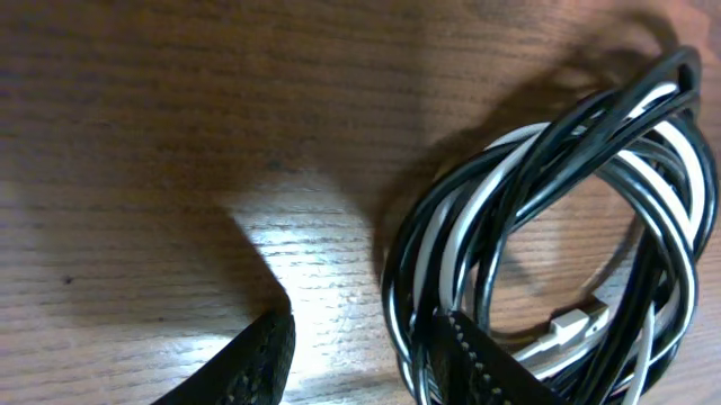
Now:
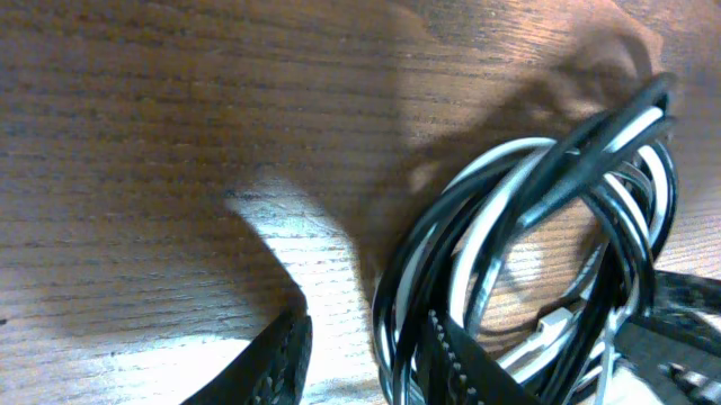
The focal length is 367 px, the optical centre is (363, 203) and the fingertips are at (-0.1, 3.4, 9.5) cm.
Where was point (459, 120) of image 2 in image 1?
[496, 101]
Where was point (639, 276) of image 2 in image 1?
[678, 266]
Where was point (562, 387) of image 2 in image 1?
[594, 392]
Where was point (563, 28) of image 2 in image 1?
[605, 7]
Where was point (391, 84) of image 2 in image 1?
[431, 63]
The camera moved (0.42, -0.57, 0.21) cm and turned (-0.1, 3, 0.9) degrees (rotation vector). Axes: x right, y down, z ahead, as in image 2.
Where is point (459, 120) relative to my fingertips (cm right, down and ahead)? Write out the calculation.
Same point in image 1: (496, 101)
Lens distortion: small
Without the rotation = (496, 101) rotated by (0.1, -3, -0.9) degrees = (473, 100)
Parallax in y = 100 − 120 = -20 px
Pixels from centre = 100 − 203 = -103 px
Depth = (focal length × move down − pixels from centre × move ahead) / parallax = (367 × (-0.57) − (-103) × 0.21) / (-20) = (-209.19 − (-21.63)) / (-20) = -187.56 / (-20) = 9.4 cm
Right of the camera = (x − centre x) × depth / focal length = (459 − 363) × 9.4 / 367 = 2.5 cm
Down from the camera = (y − centre y) × depth / focal length = (120 − 203) × 9.4 / 367 = -2.1 cm
From the fingertips = (right, down, depth) − fingertips = (2.5, -2.1, 9.4) − (-0.1, 3.4, 9.5) = (2.6, -5.5, -0.1) cm
Between the fingers? no
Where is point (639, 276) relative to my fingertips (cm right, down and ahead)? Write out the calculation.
Same point in image 1: (678, 266)
Lens distortion: small
Without the rotation = (678, 266) rotated by (0.1, -3, -0.9) degrees = (647, 258)
Parallax in y = 258 − 276 = -18 px
Pixels from centre = 258 − 203 = 55 px
Depth = (focal length × move down − pixels from centre × move ahead) / parallax = (367 × (-0.57) − 55 × 0.21) / (-18) = (-209.19 − 11.55) / (-18) = -220.74 / (-18) = 12.3 cm
Right of the camera = (x − centre x) × depth / focal length = (639 − 363) × 12.3 / 367 = 9.3 cm
Down from the camera = (y − centre y) × depth / focal length = (276 − 203) × 12.3 / 367 = 2.4 cm
From the fingertips = (right, down, depth) − fingertips = (9.3, 2.4, 12.3) − (-0.1, 3.4, 9.5) = (9.4, -1.0, 2.8) cm
Between the fingers? no
